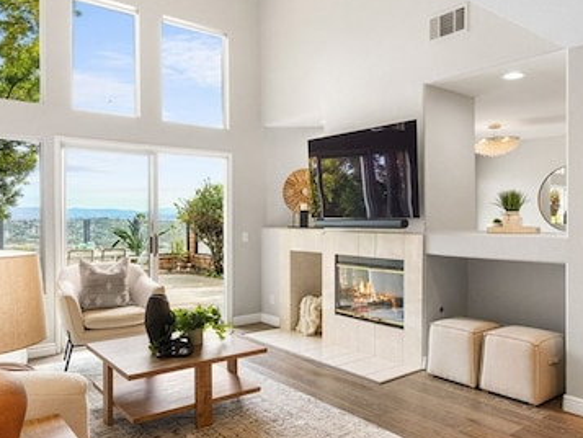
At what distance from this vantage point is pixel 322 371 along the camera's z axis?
429 centimetres

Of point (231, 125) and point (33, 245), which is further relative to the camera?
point (231, 125)

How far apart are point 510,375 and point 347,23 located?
369 cm

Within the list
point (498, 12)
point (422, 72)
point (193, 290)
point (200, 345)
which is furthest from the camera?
point (193, 290)

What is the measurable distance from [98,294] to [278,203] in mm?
2653

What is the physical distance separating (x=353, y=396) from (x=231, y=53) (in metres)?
4.45

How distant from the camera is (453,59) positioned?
13.4 ft

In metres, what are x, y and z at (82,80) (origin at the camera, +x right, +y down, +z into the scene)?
(-2.15, -1.43, 5.33)

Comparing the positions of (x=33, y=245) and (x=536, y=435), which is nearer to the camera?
(x=536, y=435)

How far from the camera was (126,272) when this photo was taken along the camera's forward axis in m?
4.85

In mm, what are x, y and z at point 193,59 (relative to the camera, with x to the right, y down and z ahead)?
(-1169, -1929, 6144)

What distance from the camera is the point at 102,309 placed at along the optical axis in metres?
4.56

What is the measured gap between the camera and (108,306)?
4.63 meters

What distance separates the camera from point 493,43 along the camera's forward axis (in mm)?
3780

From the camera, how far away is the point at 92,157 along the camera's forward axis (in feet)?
17.6

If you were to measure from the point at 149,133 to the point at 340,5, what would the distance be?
8.16 ft

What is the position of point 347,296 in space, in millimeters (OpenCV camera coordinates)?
(582, 798, 5108)

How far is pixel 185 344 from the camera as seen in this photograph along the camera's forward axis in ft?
10.8

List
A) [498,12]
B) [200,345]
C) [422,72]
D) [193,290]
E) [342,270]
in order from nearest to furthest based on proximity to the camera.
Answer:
[498,12]
[200,345]
[422,72]
[342,270]
[193,290]

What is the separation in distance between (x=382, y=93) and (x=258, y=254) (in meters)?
2.76

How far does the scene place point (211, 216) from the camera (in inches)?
248

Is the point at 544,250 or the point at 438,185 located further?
the point at 438,185

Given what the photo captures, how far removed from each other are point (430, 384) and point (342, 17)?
3713 millimetres
